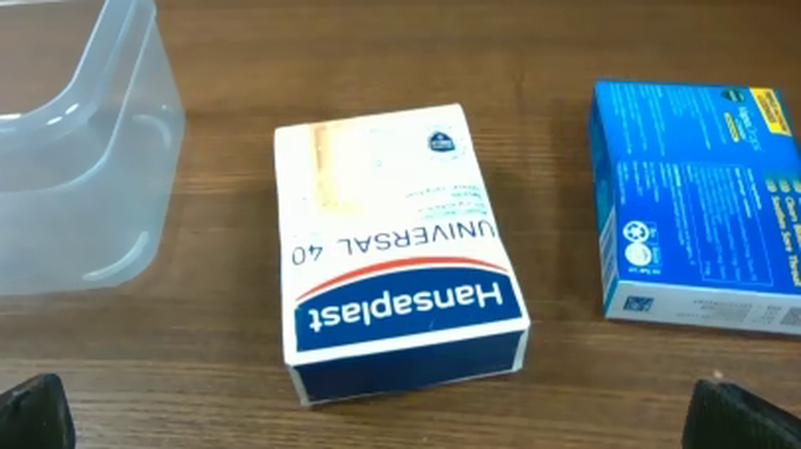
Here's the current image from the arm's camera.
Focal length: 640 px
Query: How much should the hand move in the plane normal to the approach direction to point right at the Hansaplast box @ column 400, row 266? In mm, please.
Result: Shift 1 mm right and 47 mm down.
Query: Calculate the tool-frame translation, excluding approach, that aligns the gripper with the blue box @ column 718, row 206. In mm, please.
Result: Shift 121 mm right and 40 mm down.
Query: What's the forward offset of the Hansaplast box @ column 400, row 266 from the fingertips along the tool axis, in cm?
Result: Estimated 11.3 cm.
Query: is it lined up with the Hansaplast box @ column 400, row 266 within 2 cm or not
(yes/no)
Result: no
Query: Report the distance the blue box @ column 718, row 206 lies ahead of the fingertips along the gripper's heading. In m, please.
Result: 0.142 m forward.
